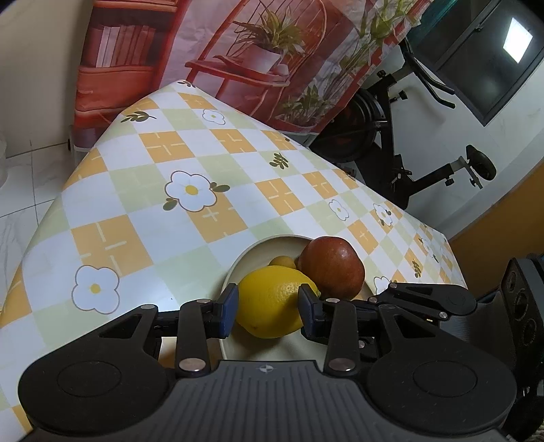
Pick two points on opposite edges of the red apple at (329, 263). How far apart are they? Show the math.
True size ~ 6.8 cm
Opposite edges: (310, 241), (357, 294)
Apparent size = sqrt((357 - 310)**2 + (294 - 241)**2) = 71 px
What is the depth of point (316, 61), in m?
0.81
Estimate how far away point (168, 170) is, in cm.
25.2
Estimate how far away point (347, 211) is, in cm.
40.3
